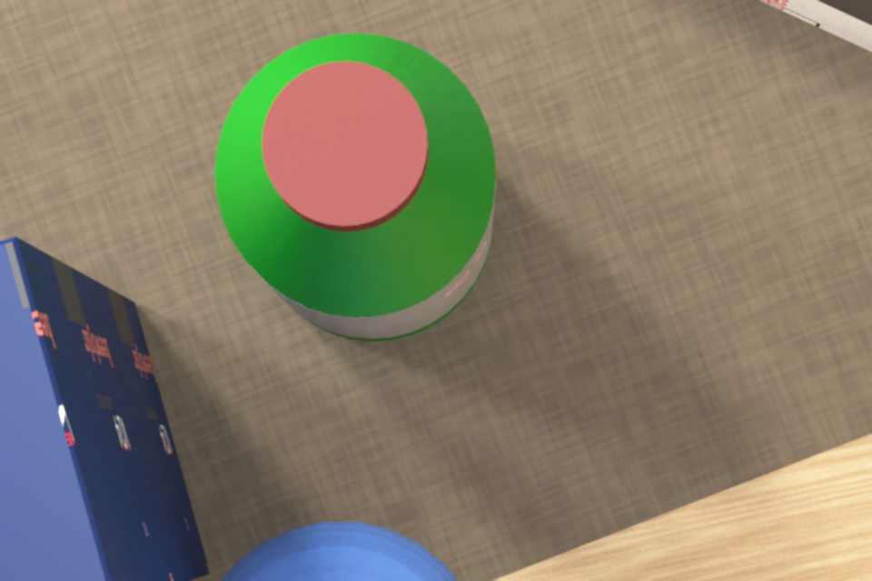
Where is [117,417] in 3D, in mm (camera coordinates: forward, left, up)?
(620, 64, -25)

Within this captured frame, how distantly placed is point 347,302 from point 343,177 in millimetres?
52

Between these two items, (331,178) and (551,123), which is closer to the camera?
(331,178)

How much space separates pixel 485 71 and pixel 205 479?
117 mm

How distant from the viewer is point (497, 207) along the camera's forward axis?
0.730 meters

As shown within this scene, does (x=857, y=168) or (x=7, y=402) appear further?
(x=857, y=168)

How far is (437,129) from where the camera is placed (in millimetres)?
589

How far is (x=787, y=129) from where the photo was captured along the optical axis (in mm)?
731

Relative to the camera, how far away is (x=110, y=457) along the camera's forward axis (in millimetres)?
587

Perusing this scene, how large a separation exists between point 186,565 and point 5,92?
5.16 inches

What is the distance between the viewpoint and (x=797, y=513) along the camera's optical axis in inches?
28.57

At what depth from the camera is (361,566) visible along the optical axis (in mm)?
670

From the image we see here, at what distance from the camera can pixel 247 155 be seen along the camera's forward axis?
0.595 m

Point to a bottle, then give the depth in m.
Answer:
[360, 184], 0.560 m

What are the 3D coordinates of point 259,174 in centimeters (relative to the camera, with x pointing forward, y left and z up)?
(58.9, 3.4, 2.2)

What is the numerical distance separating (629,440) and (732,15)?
0.103 m

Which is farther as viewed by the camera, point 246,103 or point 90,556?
point 246,103

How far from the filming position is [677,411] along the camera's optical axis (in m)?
0.727
